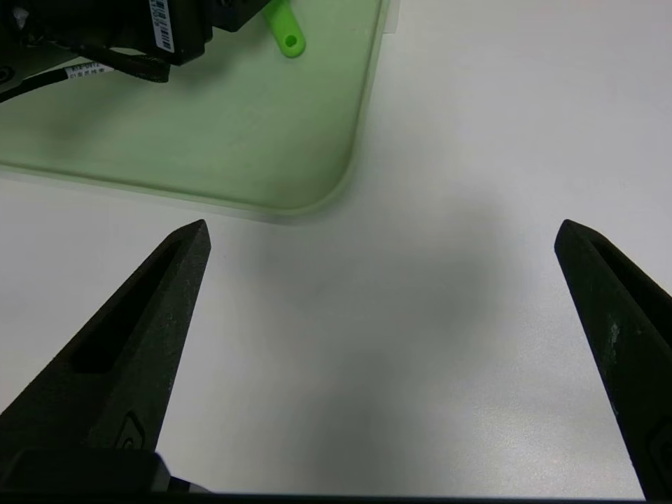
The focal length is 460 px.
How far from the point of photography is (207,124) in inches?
10.20

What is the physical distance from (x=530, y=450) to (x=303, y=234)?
0.148 meters

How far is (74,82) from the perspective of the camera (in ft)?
0.935

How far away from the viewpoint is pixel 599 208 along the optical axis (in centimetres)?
20.9

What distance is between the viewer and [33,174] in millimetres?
281

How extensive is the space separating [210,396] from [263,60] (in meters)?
0.187

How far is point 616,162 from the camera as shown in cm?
21.0

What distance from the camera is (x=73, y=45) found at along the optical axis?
0.560ft

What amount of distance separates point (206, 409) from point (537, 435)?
162 mm

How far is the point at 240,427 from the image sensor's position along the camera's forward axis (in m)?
0.232

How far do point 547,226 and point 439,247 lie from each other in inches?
2.02

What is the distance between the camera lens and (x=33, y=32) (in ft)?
0.526

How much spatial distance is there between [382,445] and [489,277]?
95mm

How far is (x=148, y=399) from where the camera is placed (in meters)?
0.082

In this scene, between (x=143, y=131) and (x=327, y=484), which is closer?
(x=327, y=484)

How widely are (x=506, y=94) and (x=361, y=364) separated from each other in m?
0.153

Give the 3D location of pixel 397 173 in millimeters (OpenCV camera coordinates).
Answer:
(32, -40, 233)

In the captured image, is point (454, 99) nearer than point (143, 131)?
Yes

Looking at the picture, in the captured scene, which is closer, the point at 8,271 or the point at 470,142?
the point at 470,142

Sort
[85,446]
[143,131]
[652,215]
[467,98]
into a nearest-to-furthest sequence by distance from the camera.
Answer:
[85,446], [652,215], [467,98], [143,131]

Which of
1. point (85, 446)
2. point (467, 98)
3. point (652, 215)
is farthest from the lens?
point (467, 98)

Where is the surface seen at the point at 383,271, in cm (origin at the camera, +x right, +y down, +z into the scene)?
(2.4, 1.0, 22.7)

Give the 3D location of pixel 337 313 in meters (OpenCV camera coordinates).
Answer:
(0.001, 0.031, 0.229)
